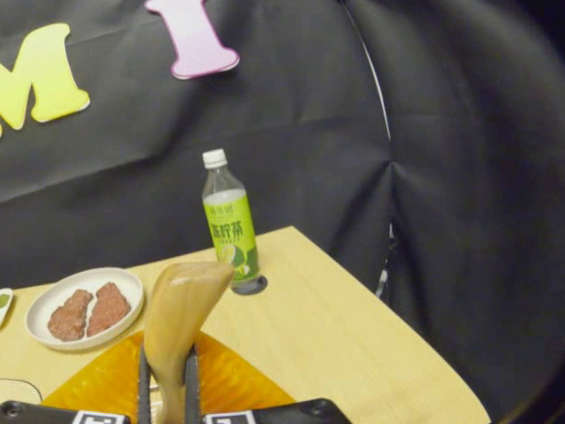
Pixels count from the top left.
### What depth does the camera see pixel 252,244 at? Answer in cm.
40.8

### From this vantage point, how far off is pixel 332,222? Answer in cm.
84.2

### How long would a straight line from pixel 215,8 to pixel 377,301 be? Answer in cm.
76.3

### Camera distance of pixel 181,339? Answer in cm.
9.5

